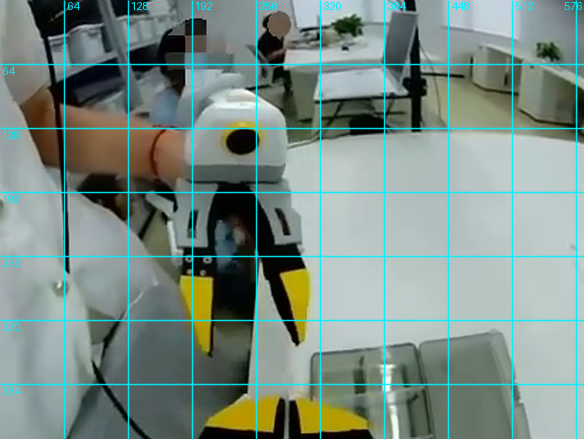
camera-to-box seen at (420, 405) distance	23.9 cm.
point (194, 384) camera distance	26.9 cm.
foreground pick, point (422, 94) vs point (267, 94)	Point (422, 94).
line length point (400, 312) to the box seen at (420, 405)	13.7 cm.
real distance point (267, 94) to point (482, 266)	409.5 cm.
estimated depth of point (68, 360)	15.9 cm.
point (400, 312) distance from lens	35.9 cm.
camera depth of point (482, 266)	39.0 cm.
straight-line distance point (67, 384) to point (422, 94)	107.9 cm.
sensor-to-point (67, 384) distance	15.2 cm.
